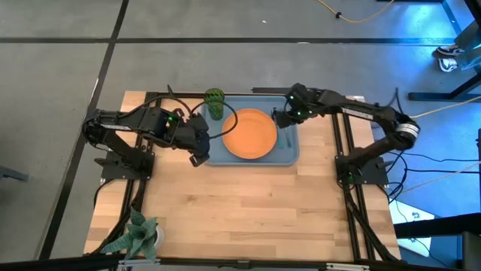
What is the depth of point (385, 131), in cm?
69.4
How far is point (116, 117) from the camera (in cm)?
58.6
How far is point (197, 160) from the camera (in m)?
0.689
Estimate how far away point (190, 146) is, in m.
0.576
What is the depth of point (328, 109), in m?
0.776
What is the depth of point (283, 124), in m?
0.910
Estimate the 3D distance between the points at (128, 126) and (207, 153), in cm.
22.3
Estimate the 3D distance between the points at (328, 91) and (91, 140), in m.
0.733
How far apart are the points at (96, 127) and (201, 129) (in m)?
0.276
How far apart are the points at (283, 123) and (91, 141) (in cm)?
63.7
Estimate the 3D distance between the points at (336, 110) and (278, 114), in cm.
21.9
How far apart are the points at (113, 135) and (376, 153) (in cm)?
86.6
